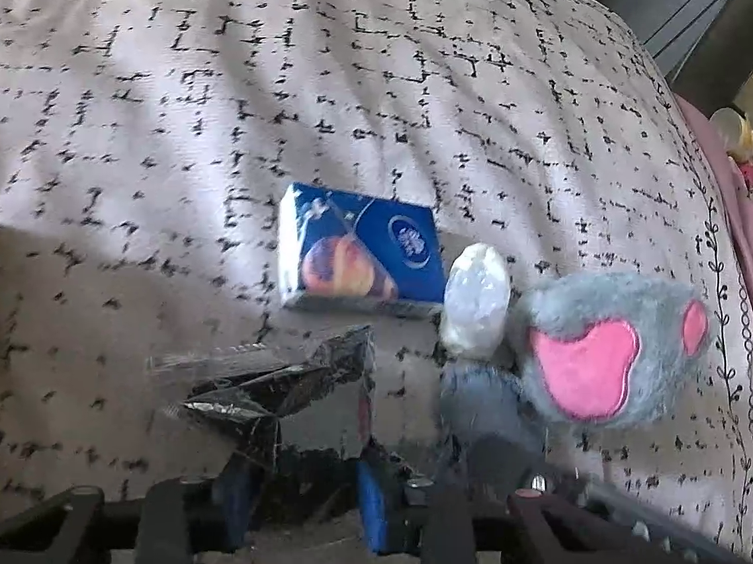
Q1. How far from the camera would you say the patterned bedspread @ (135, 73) is, in m? Number only.
A1. 0.228

Q2. Compared to 0.09 m, is the blue tissue pack wider? Reply YES or NO.
A2. NO

Q3. Along the viewing direction, how far away is the blue tissue pack, in m? Number only.
A3. 0.197

